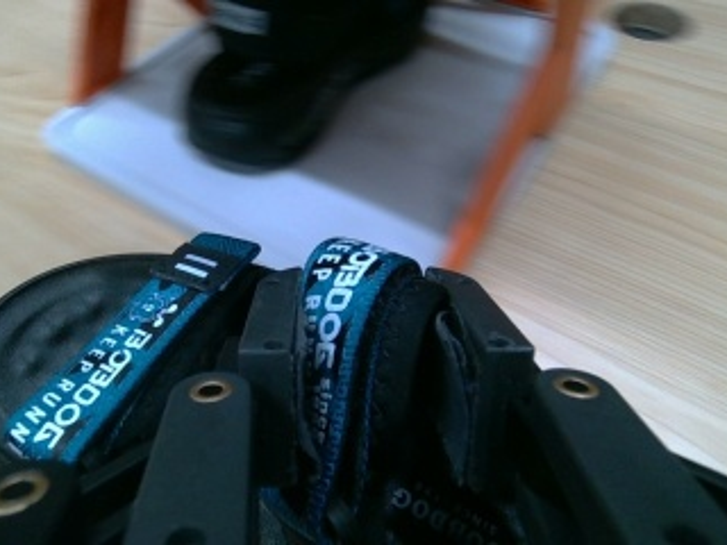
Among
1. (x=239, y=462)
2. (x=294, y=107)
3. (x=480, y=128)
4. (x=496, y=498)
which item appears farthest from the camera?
(x=480, y=128)

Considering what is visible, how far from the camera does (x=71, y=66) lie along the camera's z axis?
319 mm

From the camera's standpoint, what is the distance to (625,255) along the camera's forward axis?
0.23 metres

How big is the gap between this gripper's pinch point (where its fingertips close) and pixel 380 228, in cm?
11.1

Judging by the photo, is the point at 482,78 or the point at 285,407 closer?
the point at 285,407

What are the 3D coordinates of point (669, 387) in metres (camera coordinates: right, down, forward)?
(0.112, 0.042, 0.191)

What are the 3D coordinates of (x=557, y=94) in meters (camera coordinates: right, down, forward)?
(0.079, -0.073, 0.209)

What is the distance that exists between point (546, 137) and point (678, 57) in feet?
0.43

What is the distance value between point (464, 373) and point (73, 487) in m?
0.06

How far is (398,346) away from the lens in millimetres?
89

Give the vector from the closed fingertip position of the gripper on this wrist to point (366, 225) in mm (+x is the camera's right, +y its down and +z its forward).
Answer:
(1, -27, 109)

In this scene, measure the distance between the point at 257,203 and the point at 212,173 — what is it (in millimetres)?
33

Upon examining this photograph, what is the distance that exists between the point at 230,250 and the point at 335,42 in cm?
14.7

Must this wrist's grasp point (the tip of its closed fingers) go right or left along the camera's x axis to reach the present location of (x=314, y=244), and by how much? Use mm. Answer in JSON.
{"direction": "left", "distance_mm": 21}

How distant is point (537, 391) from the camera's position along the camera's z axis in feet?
0.23

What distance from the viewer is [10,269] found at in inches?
8.69

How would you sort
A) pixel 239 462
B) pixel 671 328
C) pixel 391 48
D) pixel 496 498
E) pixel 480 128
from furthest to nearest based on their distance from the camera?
pixel 391 48 > pixel 480 128 > pixel 671 328 > pixel 496 498 > pixel 239 462

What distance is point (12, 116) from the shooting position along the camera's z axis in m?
0.29

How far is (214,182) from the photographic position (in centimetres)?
24.0

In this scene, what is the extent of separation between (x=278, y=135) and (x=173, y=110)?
0.09 metres

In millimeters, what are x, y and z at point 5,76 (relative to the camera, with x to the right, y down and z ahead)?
(-242, -133, 314)

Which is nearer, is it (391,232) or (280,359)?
(280,359)

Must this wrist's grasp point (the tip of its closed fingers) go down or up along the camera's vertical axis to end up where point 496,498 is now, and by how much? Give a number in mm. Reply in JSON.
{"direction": "down", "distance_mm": 30}

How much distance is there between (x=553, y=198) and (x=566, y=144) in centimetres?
4.2

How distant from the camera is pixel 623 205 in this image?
243mm

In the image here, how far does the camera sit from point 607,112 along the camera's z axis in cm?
28.4
